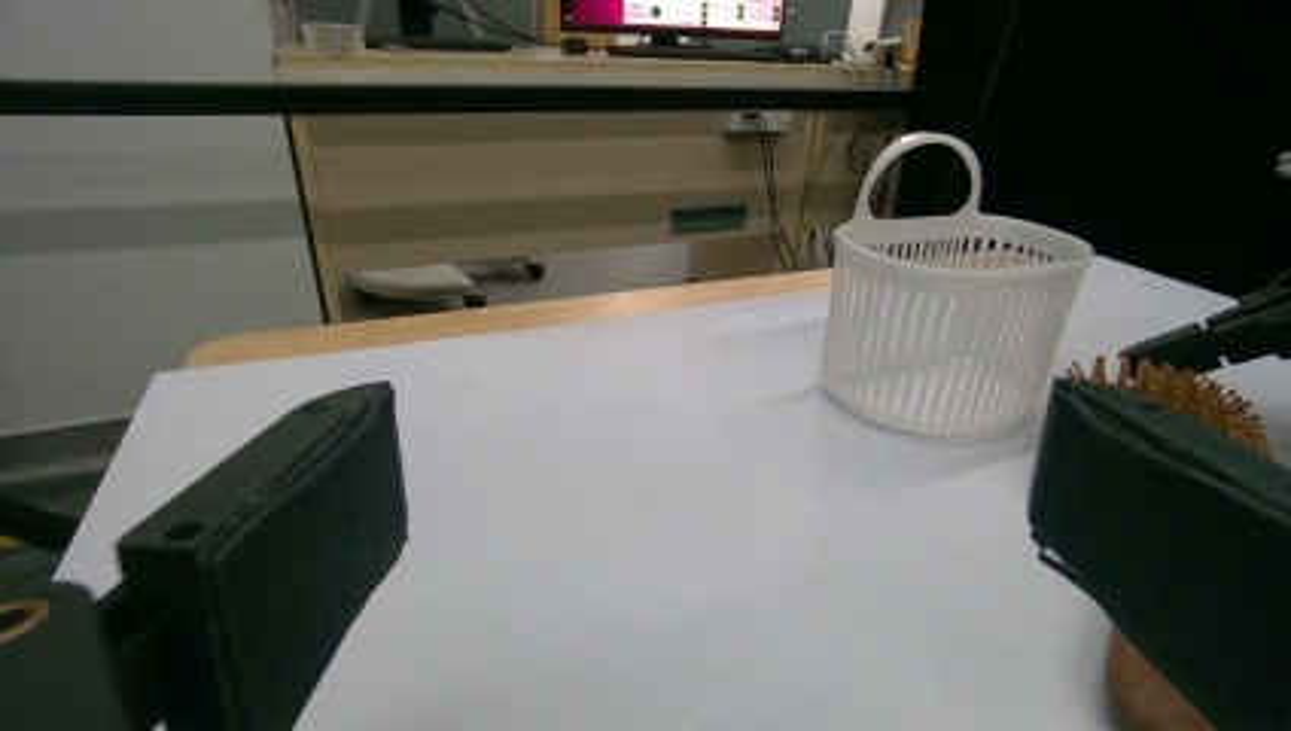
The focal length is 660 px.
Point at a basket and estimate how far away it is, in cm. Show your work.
Pixel: (954, 321)
Edges: (834, 251), (1061, 330)
Span in pixels = √((1061 - 834)² + (330 - 251)²) = 240 px
Real span ≈ 11.9 cm
Depth = focal length × real span / span in pixels = 660 × 11.9 / 240 = 32.7 cm
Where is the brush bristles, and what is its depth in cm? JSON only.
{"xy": [1182, 391], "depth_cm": 34.1}
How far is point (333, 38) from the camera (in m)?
1.179
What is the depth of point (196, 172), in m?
1.150
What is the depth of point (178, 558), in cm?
5.4
